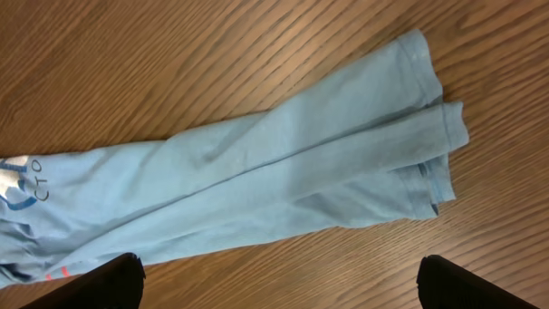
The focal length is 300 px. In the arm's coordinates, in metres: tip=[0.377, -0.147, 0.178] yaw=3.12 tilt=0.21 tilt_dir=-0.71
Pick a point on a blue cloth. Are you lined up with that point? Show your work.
Blue cloth: pixel (261, 178)
Spot straight below the gripper: (314, 141)
Error right in the image: about -0.051 m
Error up in the image: about -0.038 m
Image right, in the arm's axes = (cos(yaw), sin(yaw)) = (cos(3.12), sin(3.12)) = (-1.000, 0.022)
Image up, in the arm's axes = (-sin(yaw), cos(yaw)) = (-0.022, -1.000)
Move = error right * image right + error up * image up = -0.051 * (-1.000, 0.022) + (-0.038) * (-0.022, -1.000) = (0.052, 0.037) m
New position = tip + move = (0.377, -0.147) + (0.052, 0.037) = (0.429, -0.110) m
Length of the move = sqrt(0.052^2 + 0.037^2) = 0.064 m
Lined up (within 0.02 m)? 0.064 >= 0.02, so no
